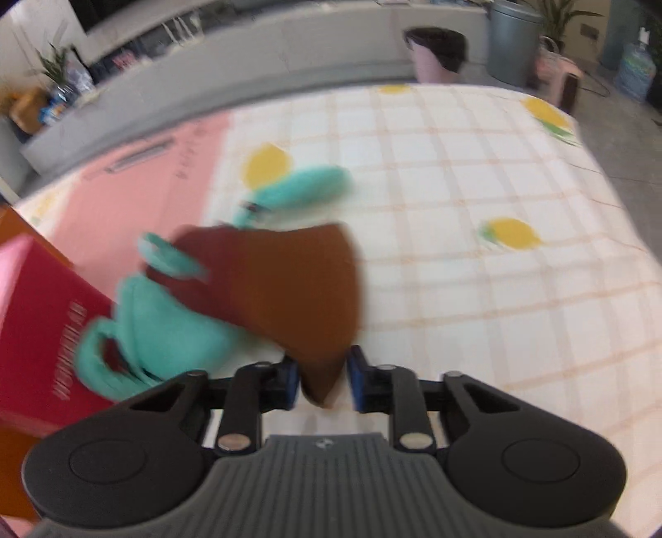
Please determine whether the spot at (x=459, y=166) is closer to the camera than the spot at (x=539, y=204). No.
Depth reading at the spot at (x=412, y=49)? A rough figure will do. 92 cm.
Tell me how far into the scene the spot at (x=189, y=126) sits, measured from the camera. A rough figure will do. 33 cm.
